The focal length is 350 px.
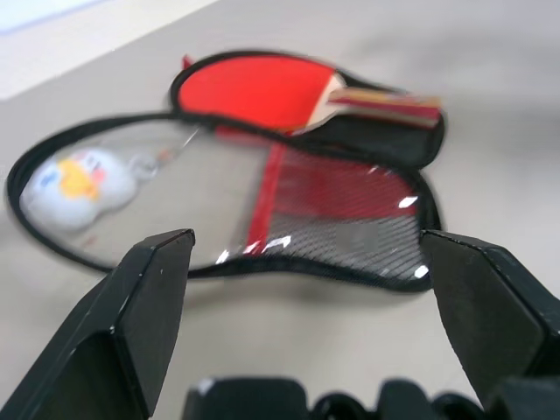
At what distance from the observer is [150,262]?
7.2cm

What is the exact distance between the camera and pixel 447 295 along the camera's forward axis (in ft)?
0.291

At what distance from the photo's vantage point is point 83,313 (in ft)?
0.201

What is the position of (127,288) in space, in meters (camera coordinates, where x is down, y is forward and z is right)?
(0.015, 0.065, -0.028)

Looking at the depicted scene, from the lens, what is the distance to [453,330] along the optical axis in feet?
0.279

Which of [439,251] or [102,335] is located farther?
[439,251]

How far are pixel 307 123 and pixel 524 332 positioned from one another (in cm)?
26.9

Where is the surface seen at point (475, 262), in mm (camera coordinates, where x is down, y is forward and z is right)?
(11, 77, 43)

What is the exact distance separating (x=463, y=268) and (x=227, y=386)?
2.36 inches

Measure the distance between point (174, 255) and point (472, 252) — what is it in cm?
7.0

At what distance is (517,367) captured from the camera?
6.3 centimetres

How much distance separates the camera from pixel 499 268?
0.230 feet

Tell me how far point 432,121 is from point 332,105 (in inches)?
3.58

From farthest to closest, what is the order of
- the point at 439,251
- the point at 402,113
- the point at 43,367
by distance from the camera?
the point at 402,113 → the point at 439,251 → the point at 43,367

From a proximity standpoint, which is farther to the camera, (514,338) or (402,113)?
(402,113)

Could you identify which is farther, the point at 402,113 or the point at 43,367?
the point at 402,113

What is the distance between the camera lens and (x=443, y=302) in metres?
0.091

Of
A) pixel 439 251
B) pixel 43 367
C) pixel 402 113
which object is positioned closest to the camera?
pixel 43 367

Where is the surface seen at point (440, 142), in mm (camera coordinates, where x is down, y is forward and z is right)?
(-60, 303, 141)

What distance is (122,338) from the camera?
5.9cm

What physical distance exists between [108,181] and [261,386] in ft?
0.733

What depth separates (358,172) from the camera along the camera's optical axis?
26.7cm
